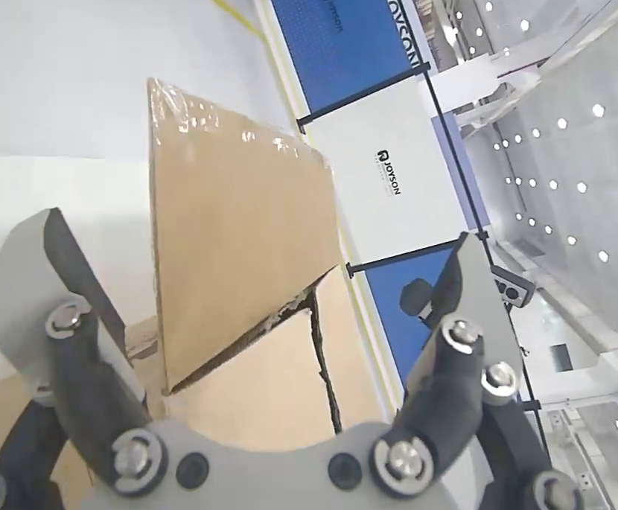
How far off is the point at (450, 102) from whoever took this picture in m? Roughly 5.06m from the viewpoint.
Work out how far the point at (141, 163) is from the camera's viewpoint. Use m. The depth is 0.36m.
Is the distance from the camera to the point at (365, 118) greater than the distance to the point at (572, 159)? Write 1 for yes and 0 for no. 0
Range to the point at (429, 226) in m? The camera is 2.95m from the point at (429, 226).
